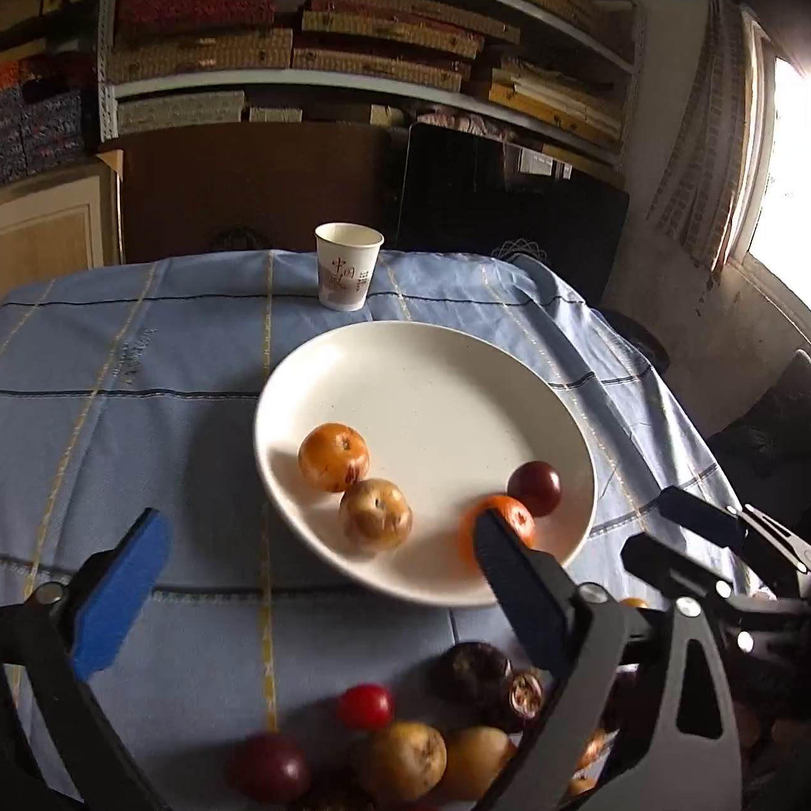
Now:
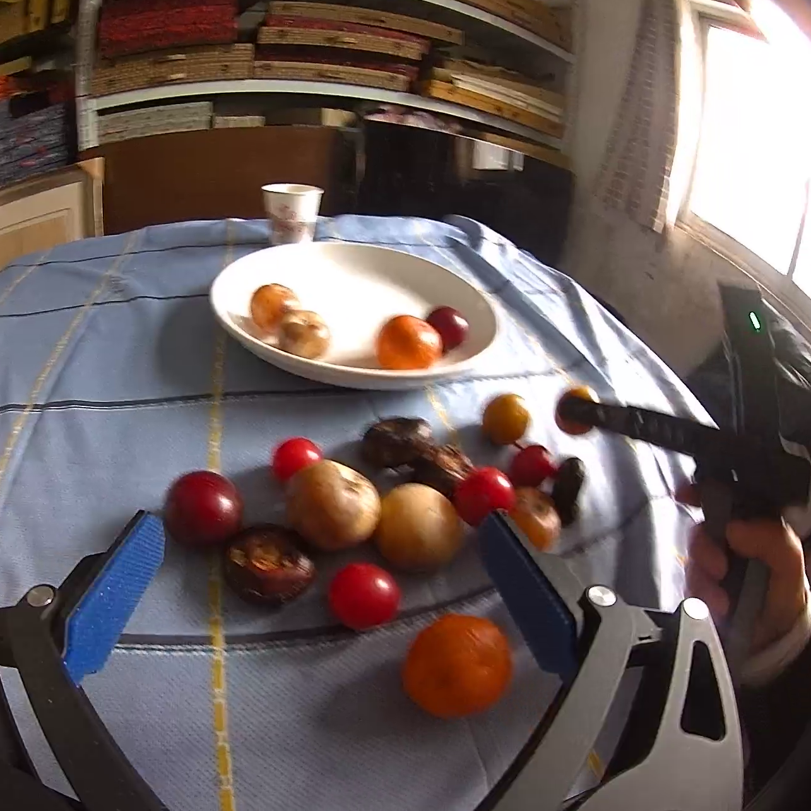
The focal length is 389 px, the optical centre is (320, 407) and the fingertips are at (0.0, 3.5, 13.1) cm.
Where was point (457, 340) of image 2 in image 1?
[551, 507]
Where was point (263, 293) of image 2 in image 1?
[321, 447]
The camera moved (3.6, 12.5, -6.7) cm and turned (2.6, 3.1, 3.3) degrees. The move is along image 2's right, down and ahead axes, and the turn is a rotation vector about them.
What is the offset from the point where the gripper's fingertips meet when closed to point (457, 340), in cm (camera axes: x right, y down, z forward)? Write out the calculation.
Match in image 1: (551, 507)
Lens distortion: too large to triangulate
Depth: about 29.8 cm
Right of the camera: about 11.1 cm
Down from the camera: about -5.4 cm
From the fingertips = (right, down, depth) - fingertips = (11.1, -5.4, 29.8) - (0.0, 3.5, 13.1) = (11.1, -8.9, 16.7) cm
Between the fingers? no
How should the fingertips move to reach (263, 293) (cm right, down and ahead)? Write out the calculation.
Match in image 1: (321, 447)
Lens distortion: small
With the camera's turn undone = (321, 447) rotated by (-2.6, -3.1, -3.3) degrees = (303, 465)
Disparity in y = 465 - 293 = 172 px
Pixels from centre = 465 - 407 = 58 px
Depth = (focal length * move down - pixels from centre * move ahead) / disparity = (389 * 12.5 - 58 * (-6.7)) / 172 = (4862.5 - (-388.6)) / 172 = 5251.1 / 172 = 30.5 cm
Right of the camera: about -4.7 cm
Down from the camera: about -9.3 cm
From the fingertips = (right, down, depth) - fingertips = (-4.7, -9.3, 30.5) - (0.0, 3.5, 13.1) = (-4.7, -12.8, 17.4) cm
Between the fingers? no
